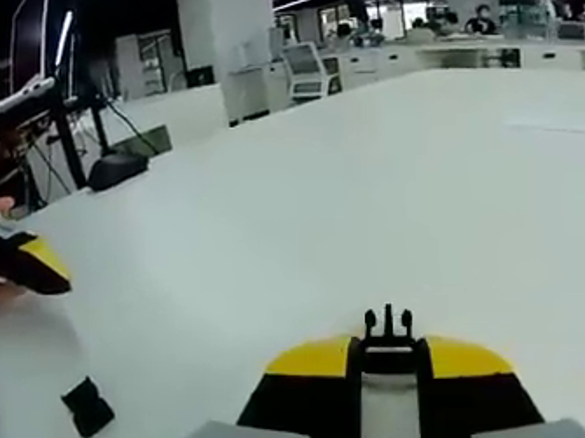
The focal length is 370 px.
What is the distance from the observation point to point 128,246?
280 mm

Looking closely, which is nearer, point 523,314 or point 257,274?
point 523,314

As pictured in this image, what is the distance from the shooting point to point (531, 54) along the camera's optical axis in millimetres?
1728

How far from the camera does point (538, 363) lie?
0.104 m

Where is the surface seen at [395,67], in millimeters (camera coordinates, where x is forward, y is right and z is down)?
(2510, 732, -1135)

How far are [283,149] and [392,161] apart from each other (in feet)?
0.497

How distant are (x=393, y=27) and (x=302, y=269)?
553.5 cm

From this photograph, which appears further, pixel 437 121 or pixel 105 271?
pixel 437 121

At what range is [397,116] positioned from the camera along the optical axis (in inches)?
18.43

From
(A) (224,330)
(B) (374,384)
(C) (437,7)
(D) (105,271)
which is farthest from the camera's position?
(C) (437,7)

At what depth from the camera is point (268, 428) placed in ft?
0.247

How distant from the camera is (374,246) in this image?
20.3cm

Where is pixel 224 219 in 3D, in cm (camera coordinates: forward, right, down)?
(28.5, -5.3, 0.1)

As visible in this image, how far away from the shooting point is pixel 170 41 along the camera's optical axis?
16.094ft

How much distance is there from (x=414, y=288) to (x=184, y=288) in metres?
0.130

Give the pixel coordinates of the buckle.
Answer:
(390, 327)

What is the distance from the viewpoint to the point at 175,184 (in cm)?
40.0

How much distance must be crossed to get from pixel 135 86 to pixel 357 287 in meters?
5.573
